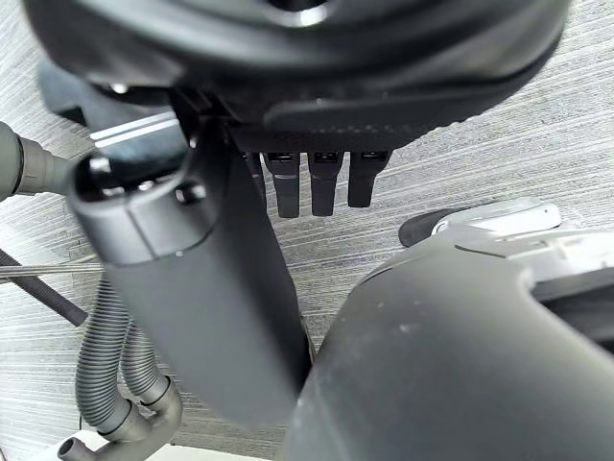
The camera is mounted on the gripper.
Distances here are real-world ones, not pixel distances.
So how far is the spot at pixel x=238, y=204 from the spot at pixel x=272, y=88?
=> ~2.2 cm
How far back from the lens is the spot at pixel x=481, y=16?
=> ~4.1 cm
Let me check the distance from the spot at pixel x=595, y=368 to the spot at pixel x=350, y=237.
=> ~55.1 cm
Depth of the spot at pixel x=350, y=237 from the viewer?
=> ~62.3 cm
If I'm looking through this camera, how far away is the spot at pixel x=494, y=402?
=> ~9.5 cm
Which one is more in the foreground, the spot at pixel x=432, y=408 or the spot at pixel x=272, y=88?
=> the spot at pixel x=272, y=88
